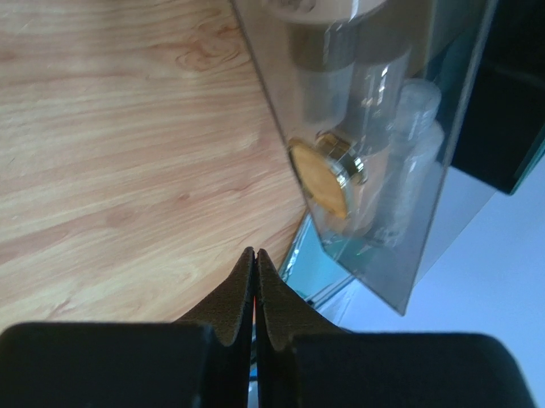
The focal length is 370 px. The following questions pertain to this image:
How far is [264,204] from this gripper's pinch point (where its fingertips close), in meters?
0.204

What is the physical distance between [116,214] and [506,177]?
0.886 ft

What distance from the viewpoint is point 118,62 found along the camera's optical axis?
17.8 centimetres

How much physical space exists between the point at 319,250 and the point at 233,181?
0.776ft

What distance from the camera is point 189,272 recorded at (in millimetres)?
321

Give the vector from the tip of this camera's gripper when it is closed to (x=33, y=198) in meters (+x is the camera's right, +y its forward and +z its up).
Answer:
(-0.114, 0.032, 0.023)

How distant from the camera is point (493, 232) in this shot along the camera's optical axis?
597mm

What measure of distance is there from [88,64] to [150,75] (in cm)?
3.3

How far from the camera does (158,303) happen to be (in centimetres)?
31.3

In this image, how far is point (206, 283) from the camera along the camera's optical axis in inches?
13.92

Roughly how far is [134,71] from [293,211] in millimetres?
249

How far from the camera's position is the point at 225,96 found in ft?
0.793

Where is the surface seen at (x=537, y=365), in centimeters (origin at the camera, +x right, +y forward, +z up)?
(42.9, 60.8, -26.2)

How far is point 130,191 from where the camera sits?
22.5 centimetres

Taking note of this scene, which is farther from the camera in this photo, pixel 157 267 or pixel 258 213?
pixel 258 213

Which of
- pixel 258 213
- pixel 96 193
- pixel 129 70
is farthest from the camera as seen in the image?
pixel 258 213

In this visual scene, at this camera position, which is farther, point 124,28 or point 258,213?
point 258,213

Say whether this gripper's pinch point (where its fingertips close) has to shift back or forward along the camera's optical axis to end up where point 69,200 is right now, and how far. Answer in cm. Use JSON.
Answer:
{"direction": "forward", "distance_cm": 4.9}

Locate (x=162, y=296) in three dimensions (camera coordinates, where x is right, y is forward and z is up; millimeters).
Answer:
(-95, 310, -80)

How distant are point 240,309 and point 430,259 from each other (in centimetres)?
66.9

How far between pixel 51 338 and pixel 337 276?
1.907 ft

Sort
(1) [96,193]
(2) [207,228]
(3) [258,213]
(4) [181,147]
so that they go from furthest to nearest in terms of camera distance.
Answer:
(3) [258,213], (2) [207,228], (4) [181,147], (1) [96,193]

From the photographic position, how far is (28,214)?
184mm

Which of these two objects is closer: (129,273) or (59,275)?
(59,275)

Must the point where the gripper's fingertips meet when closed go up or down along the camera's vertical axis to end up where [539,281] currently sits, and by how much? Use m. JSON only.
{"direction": "down", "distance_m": 0.098}

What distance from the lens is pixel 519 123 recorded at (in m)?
0.248

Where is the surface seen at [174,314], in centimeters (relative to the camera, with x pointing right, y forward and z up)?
(-9.2, 33.9, -10.3)
